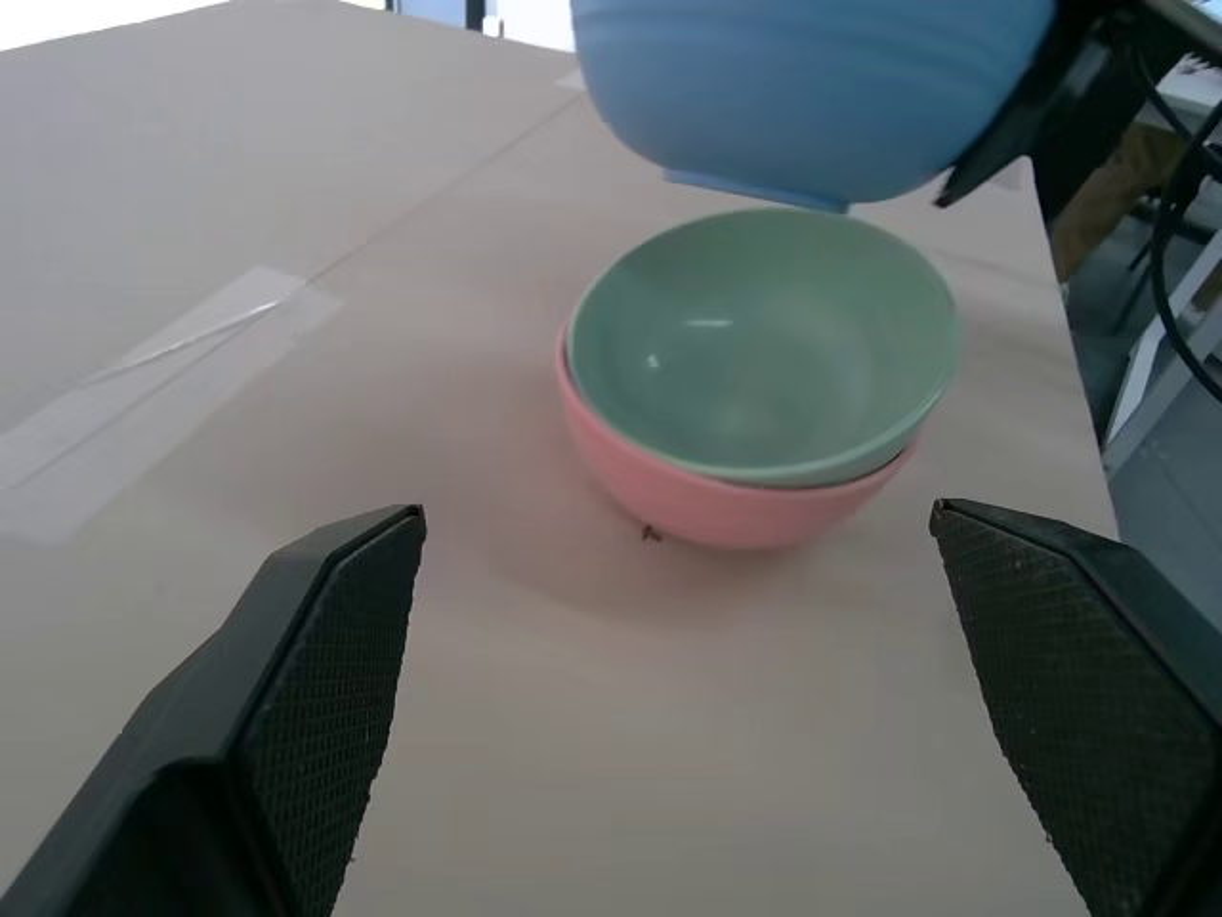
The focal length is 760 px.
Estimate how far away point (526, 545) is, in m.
0.269
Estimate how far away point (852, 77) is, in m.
0.193
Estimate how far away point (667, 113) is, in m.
0.214
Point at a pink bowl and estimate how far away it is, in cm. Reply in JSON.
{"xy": [718, 501], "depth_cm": 22.0}
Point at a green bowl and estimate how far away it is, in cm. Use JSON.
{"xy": [764, 346], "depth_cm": 29.9}
